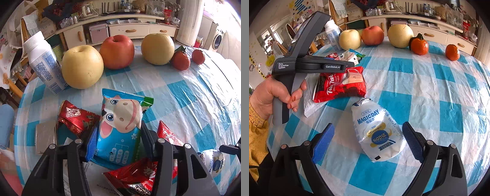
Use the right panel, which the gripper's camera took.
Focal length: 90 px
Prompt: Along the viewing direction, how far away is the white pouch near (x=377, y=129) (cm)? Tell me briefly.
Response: Seen from the camera, the white pouch near (x=377, y=129) lies at a depth of 11.7 cm.

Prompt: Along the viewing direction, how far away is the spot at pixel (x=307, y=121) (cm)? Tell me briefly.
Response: Seen from the camera, the spot at pixel (x=307, y=121) lies at a depth of 16.9 cm.

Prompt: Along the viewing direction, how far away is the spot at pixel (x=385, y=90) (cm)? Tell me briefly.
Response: Seen from the camera, the spot at pixel (x=385, y=90) lies at a depth of 16.8 cm.

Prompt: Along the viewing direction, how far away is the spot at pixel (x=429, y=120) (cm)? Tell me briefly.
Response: Seen from the camera, the spot at pixel (x=429, y=120) lies at a depth of 11.9 cm.

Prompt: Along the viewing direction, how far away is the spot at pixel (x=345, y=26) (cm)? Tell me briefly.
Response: Seen from the camera, the spot at pixel (x=345, y=26) lies at a depth of 113.7 cm.

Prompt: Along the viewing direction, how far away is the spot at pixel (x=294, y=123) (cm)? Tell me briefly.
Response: Seen from the camera, the spot at pixel (x=294, y=123) lies at a depth of 17.3 cm.

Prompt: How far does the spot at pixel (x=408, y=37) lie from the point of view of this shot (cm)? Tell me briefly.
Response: The estimated depth of the spot at pixel (x=408, y=37) from the camera is 19.7 cm.

